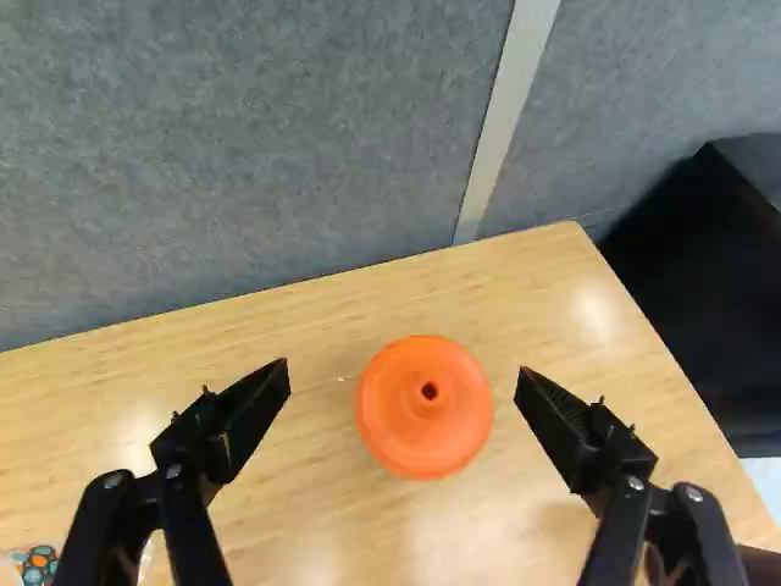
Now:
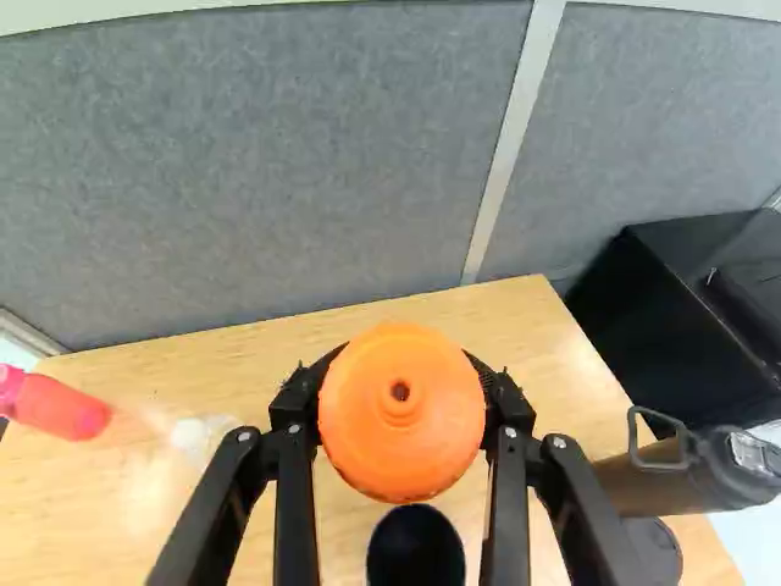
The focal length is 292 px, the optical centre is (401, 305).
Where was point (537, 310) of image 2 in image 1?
[570, 278]
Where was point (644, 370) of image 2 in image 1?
[705, 351]
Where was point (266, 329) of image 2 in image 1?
[150, 331]
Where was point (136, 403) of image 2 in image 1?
out of view
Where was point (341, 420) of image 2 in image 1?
moved
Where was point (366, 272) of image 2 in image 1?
[300, 232]
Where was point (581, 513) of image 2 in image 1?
on the gripper
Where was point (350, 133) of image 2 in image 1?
out of view
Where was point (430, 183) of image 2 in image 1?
[387, 37]
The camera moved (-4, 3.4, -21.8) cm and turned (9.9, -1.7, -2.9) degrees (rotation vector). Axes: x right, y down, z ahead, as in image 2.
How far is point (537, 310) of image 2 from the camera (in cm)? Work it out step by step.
Match in image 1: (570, 278)
Lens distortion: small
Corrected for the turn = (570, 278) rotated by (-9.9, 1.7, 2.9) degrees = (582, 338)
Shift in x = 582 - 537 = 45 px
Pixels from centre = 582 - 401 = 181 px
Depth = (focal length * move right - pixels from centre * move ahead) / shift = (292 * (-4) - 181 * (-21.8)) / 45 = (-1168 - (-3945.8)) / 45 = 2777.8 / 45 = 61.7 cm
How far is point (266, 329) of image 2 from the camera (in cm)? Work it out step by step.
Match in image 1: (150, 331)
Lens distortion: small
Corrected for the turn = (150, 331) rotated by (-9.9, 1.7, 2.9) degrees = (156, 369)
Shift in x = 156 - 266 = -110 px
Pixels from centre = 156 - 401 = -245 px
Depth = (focal length * move right - pixels from centre * move ahead) / shift = (292 * (-4) - (-245) * (-21.8)) / (-110) = (-1168 - 5341) / (-110) = -6509 / (-110) = 59.2 cm
